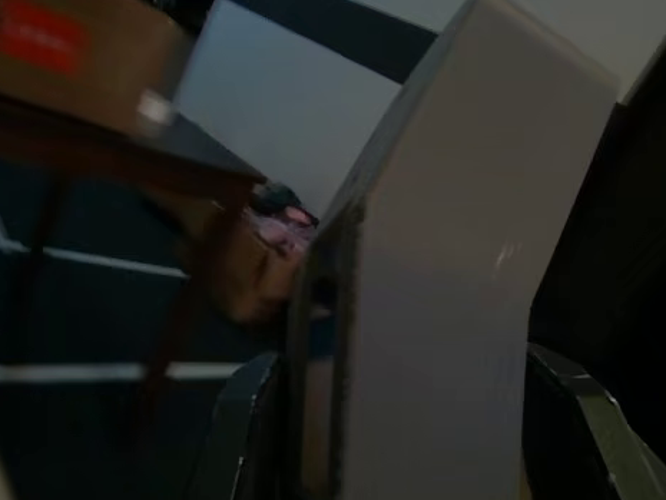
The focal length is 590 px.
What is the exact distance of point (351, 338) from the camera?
7.3cm

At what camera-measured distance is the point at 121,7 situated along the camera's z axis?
78.8cm

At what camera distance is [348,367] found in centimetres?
7.2

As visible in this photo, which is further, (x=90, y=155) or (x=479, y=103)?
(x=90, y=155)

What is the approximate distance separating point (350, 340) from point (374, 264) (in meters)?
0.010

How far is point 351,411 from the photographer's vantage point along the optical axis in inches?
2.83

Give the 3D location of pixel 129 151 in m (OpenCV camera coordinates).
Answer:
(-0.303, -0.146, 0.882)

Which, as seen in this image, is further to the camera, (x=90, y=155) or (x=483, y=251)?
(x=90, y=155)

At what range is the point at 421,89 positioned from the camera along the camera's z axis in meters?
0.085

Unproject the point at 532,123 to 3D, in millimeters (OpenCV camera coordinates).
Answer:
(30, -19, 88)

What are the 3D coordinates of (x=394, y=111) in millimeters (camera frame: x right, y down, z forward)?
(10, -22, 93)

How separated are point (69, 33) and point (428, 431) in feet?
2.734

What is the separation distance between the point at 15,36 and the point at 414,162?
2.608 feet

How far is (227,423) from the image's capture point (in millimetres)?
74

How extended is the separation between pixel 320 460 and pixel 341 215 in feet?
0.109

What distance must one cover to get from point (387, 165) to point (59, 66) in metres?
0.830

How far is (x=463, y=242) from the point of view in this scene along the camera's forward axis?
0.080 m

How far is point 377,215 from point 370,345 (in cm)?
1.7

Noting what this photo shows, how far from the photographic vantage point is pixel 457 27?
0.285 feet

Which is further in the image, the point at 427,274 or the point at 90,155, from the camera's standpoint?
the point at 90,155

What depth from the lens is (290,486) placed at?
8.2cm
